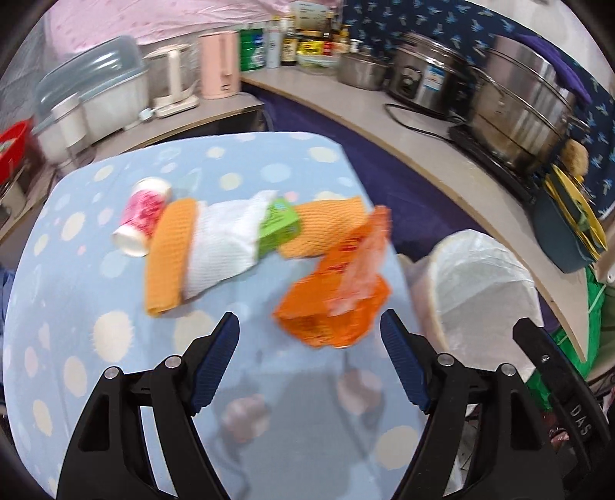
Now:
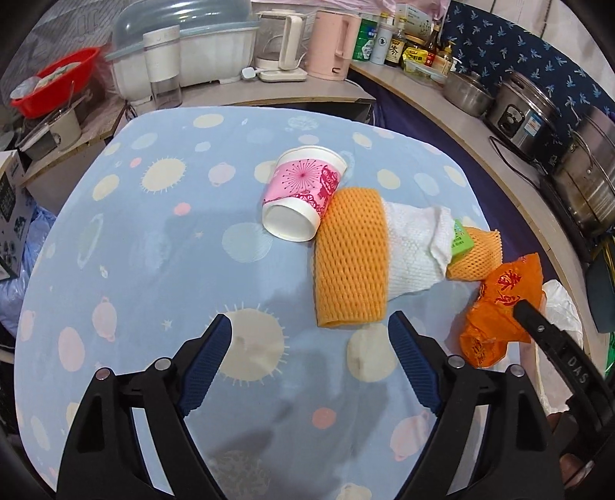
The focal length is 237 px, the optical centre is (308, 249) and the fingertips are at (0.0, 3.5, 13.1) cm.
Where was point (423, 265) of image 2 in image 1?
[227, 252]
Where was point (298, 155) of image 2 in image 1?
[135, 190]
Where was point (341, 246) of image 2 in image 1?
[152, 253]
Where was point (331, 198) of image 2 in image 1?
[159, 215]
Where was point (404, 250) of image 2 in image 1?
[209, 243]
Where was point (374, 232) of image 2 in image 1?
[176, 235]
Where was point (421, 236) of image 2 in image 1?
[225, 227]
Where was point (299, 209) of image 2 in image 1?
[127, 232]
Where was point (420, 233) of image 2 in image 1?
[227, 224]
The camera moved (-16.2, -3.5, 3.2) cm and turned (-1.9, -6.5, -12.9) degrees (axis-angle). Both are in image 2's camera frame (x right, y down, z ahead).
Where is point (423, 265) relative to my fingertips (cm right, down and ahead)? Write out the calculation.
In image 1: (227, 252)
Lens distortion: too large to triangulate
Depth by eye: about 20.2 cm
Right of the camera: about 10.7 cm
Down from the camera: about 1.5 cm
Offset = (right, down, depth) - fingertips = (10.7, 1.5, 20.2) - (0.0, 3.5, 13.1) = (10.7, -2.0, 7.1) cm
Would closing now pinch that exact spot? no
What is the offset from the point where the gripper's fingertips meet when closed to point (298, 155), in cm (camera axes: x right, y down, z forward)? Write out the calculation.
In image 1: (135, 190)
Lens distortion: too large to triangulate
Depth by eye: about 22.5 cm
Right of the camera: about -1.0 cm
Down from the camera: about -9.4 cm
Offset = (right, down, depth) - fingertips = (-1.0, -9.4, 22.5) - (0.0, 3.5, 13.1) = (-1.0, -12.9, 9.4) cm
Would closing now pinch that exact spot? no
